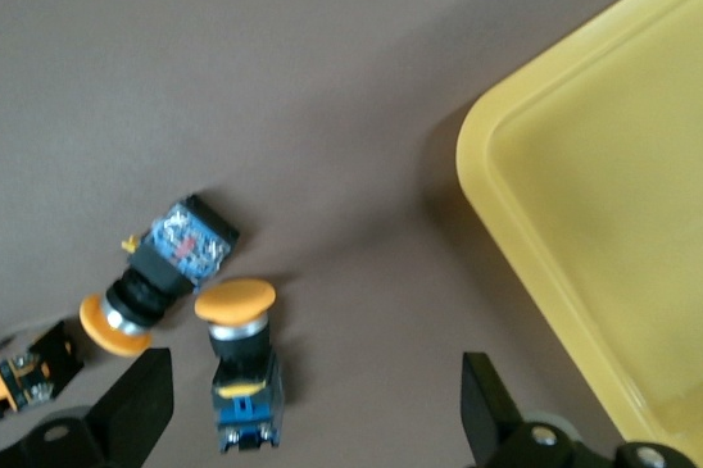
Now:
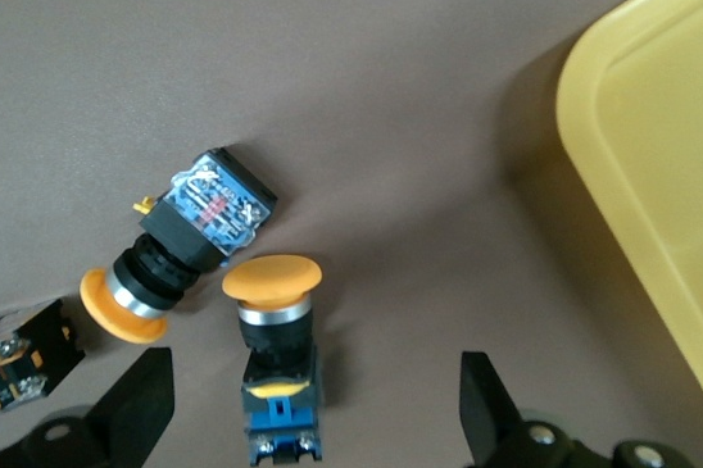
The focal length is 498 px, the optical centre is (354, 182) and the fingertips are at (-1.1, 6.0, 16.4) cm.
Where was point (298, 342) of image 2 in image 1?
[256, 352]
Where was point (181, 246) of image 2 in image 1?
[160, 278]
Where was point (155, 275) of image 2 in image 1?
[140, 300]
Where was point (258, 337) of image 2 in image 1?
[224, 349]
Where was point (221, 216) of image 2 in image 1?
[191, 253]
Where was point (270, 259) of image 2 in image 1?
[233, 285]
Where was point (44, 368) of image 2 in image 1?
[51, 377]
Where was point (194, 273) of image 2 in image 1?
[171, 298]
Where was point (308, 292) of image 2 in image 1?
[265, 311]
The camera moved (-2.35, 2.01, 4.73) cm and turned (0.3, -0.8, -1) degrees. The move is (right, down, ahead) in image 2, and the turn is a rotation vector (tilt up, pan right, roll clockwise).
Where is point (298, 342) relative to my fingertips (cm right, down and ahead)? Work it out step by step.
In image 1: (256, 352)
Lens distortion: small
With the camera's turn undone = (256, 352) rotated by (-0.3, 0.8, 1) degrees = (260, 353)
Shift in x = 260 − 298 = -38 px
Pixels from centre = 260 − 354 = -94 px
Depth = (focal length × move right − pixels from centre × move ahead) ÷ shift = (498 × (-2.35) − (-94) × 4.73) ÷ (-38) = (-1170.3 − (-444.62)) ÷ (-38) = -725.68 ÷ (-38) = 19.1 cm
Right of the camera = (x − centre x) × depth ÷ focal length = (298 − 354) × 19.1 ÷ 498 = -2.1 cm
Down from the camera = (y − centre y) × depth ÷ focal length = (342 − 182) × 19.1 ÷ 498 = 6.1 cm
Offset = (right, down, depth) − fingertips = (-2.1, 6.1, 19.1) − (-1.1, 6.0, 16.4) = (-1.0, 0.1, 2.7) cm
Between the fingers? no
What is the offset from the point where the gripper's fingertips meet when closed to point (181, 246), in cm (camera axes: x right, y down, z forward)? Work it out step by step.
In image 1: (160, 278)
Lens distortion: small
With the camera's turn undone = (160, 278) rotated by (-0.3, 0.8, 1) degrees = (166, 277)
Shift in y = 277 − 246 = 31 px
Pixels from centre = 277 − 182 = 95 px
Depth = (focal length × move down − pixels from centre × move ahead) ÷ shift = (498 × 2.01 − 95 × 4.73) ÷ 31 = (1000.98 − 449.35) ÷ 31 = 551.63 ÷ 31 = 17.8 cm
Right of the camera = (x − centre x) × depth ÷ focal length = (181 − 354) × 17.8 ÷ 498 = -6.2 cm
Down from the camera = (y − centre y) × depth ÷ focal length = (246 − 182) × 17.8 ÷ 498 = 2.3 cm
Offset = (right, down, depth) − fingertips = (-6.2, 2.3, 17.8) − (-1.1, 6.0, 16.4) = (-5.1, -3.7, 1.4) cm
Between the fingers? no
